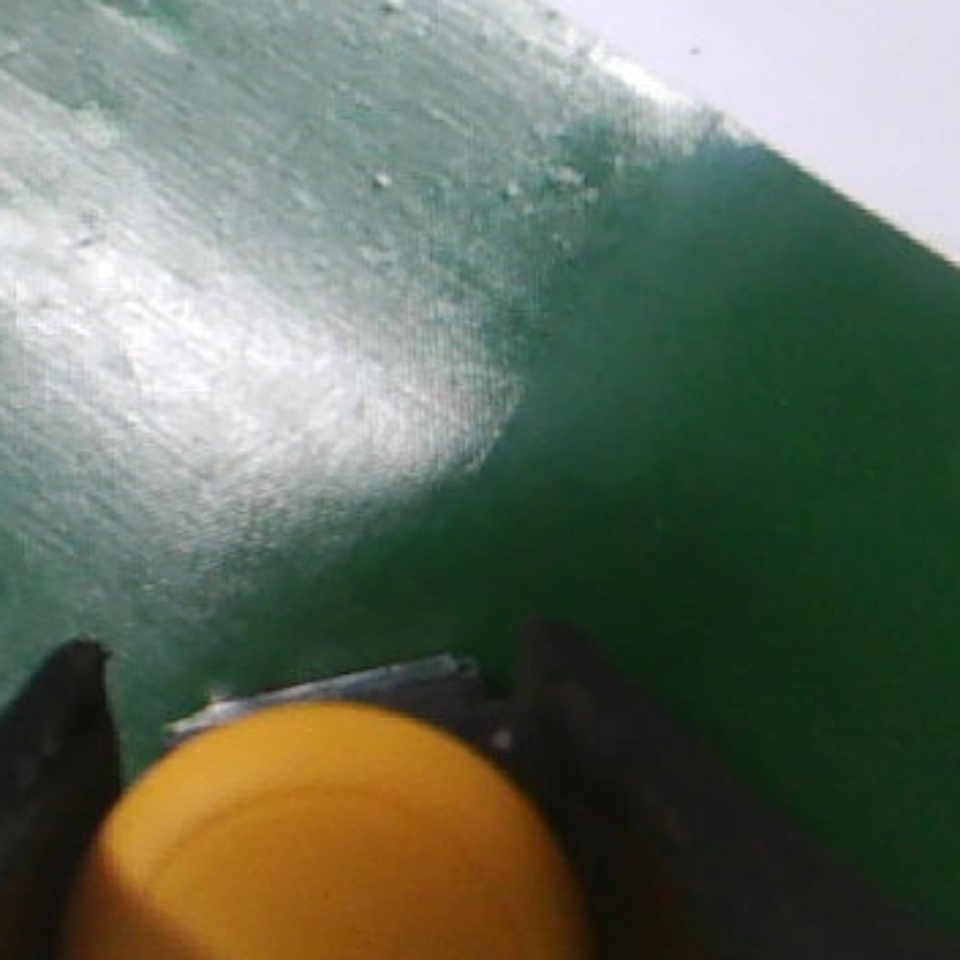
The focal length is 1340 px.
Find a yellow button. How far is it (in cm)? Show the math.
Pixel: (322, 882)
Endpoints: (80, 881), (572, 881)
Apparent span = 572 - 80 = 492 px
Actual span ≈ 3.4 cm
Depth = focal length · actual span / apparent span = 1340 · 3.4 / 492 = 9.3 cm
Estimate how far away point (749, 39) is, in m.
0.247
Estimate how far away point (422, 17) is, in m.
0.176
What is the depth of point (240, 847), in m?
0.089
